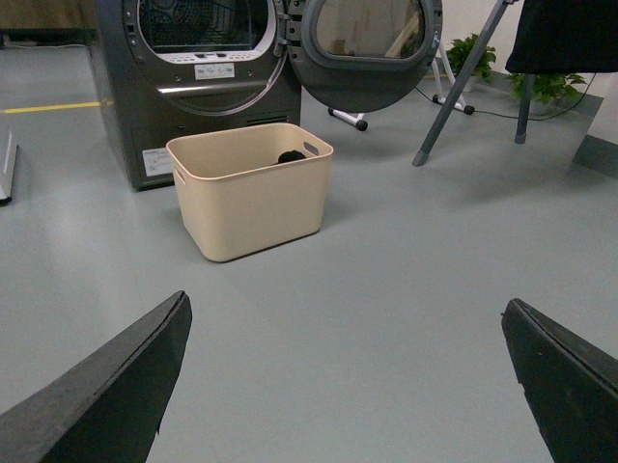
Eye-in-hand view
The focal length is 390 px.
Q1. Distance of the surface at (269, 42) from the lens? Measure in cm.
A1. 120.1

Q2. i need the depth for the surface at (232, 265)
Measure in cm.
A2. 95.9

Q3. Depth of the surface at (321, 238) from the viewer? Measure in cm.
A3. 108.5

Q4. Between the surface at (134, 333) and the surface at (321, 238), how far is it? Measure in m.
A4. 1.007

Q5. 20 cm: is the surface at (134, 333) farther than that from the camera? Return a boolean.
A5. false

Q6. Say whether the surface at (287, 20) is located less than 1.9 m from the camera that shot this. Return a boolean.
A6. true

